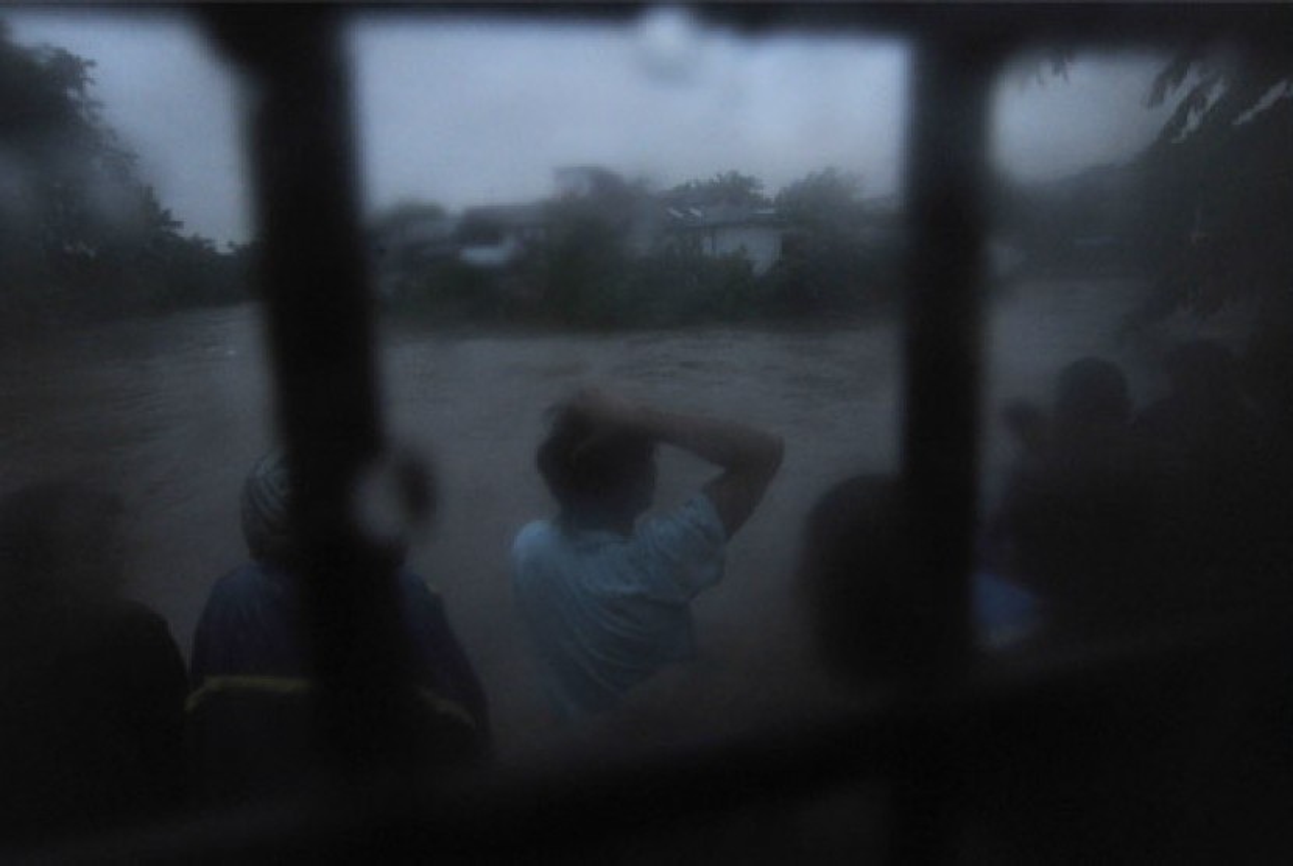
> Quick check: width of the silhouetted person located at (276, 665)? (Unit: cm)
~56 centimeters
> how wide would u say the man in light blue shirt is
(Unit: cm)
~37 centimeters
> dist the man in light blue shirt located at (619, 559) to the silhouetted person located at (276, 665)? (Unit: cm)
~67 centimeters
